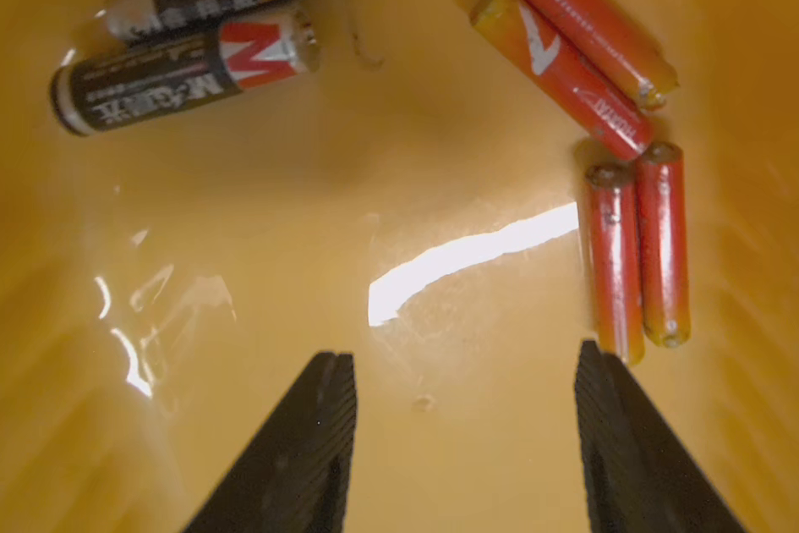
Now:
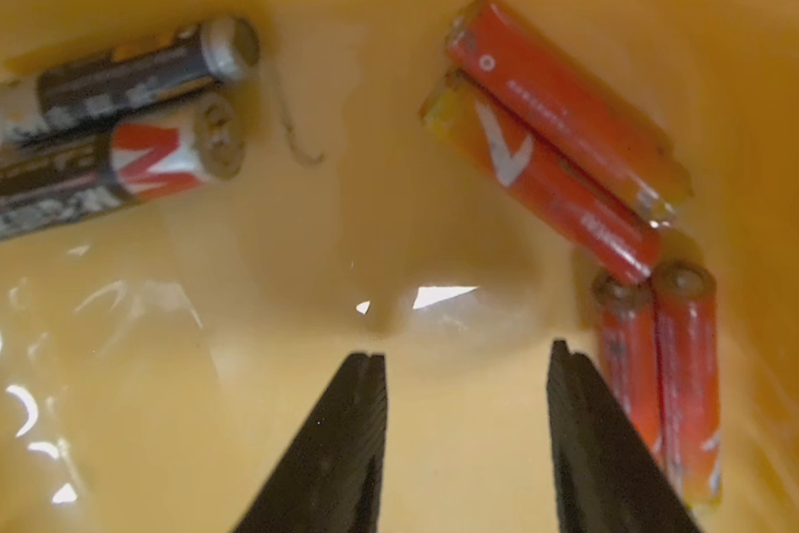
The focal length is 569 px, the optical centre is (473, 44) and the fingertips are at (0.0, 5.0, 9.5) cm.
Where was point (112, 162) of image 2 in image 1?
[220, 52]
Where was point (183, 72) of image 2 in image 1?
out of view
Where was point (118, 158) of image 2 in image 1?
[226, 49]
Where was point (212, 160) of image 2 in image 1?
[304, 53]
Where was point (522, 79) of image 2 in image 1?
out of view
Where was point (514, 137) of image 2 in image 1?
[546, 35]
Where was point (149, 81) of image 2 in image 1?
out of view
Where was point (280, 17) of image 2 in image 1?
out of view
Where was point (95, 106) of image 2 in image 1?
[204, 7]
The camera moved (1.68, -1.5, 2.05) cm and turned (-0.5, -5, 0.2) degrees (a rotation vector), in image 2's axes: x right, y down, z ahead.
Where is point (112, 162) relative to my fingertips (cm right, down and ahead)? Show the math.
In image 1: (220, 52)
Lens distortion: small
Without the rotation = (220, 52) rotated by (0.5, 5, -0.2) degrees = (277, 48)
Shift in x = 277 - 112 = 165 px
Pixels from centre = 277 - 473 = -196 px
Depth = (focal length × move right - pixels from centre × move ahead) / shift = (569 × 1.68 - (-196) × 2.05) / 165 = (955.92 - (-401.8)) / 165 = 1357.72 / 165 = 8.2 cm
Right of the camera = (x - centre x) × depth / focal length = (112 - 473) × 8.2 / 569 = -5.2 cm
Down from the camera = (y - centre y) × depth / focal length = (162 - 44) × 8.2 / 569 = 1.7 cm
Offset = (right, down, depth) - fingertips = (-5.2, 1.7, 8.2) - (0.0, 5.0, 9.5) = (-5.2, -3.3, -1.3) cm
Is that point where the fingertips would close? no
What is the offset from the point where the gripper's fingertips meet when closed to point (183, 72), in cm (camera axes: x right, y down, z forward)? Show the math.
In image 1: out of view, so can't triangulate
Depth ≈ 8.3 cm
Right of the camera = (x - centre x) × depth / focal length = (183 - 473) × 8.3 / 569 = -4.2 cm
Down from the camera = (y - centre y) × depth / focal length = (72 - 44) × 8.3 / 569 = 0.4 cm
Offset = (right, down, depth) - fingertips = (-4.2, 0.4, 8.3) - (0.0, 5.0, 9.5) = (-4.2, -4.6, -1.2) cm
Is that point where the fingertips would close? no
